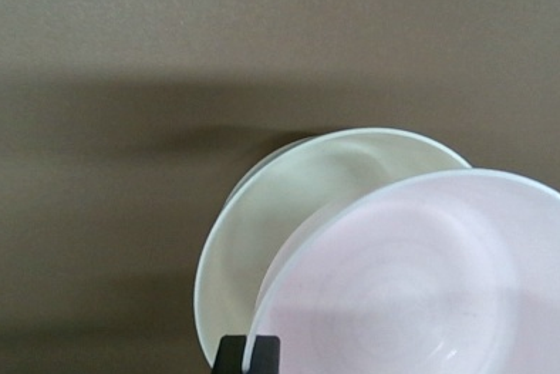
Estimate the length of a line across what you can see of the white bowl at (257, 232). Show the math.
Physical size ≈ 10.7 cm
Opposite edges: (194, 293), (407, 132)
Apparent size = √((407 - 194)² + (293 - 132)²) = 267 px
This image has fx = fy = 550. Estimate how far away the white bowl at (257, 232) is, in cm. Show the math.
Depth = focal length × physical size / apparent size = 550 × 10.7 / 267 = 22.0 cm
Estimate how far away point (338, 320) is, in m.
0.190
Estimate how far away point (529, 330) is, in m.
0.184
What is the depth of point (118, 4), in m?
0.203
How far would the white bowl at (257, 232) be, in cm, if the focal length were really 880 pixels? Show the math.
Depth = focal length × physical size / apparent size = 880 × 10.7 / 267 = 35.3 cm
